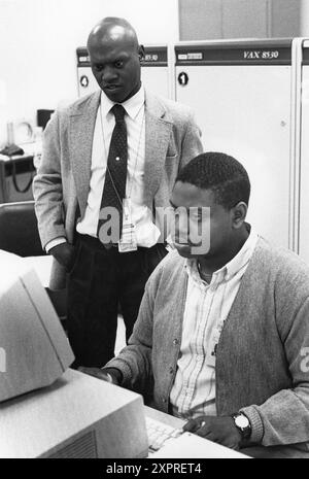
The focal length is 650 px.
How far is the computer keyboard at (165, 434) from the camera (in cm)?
114.8
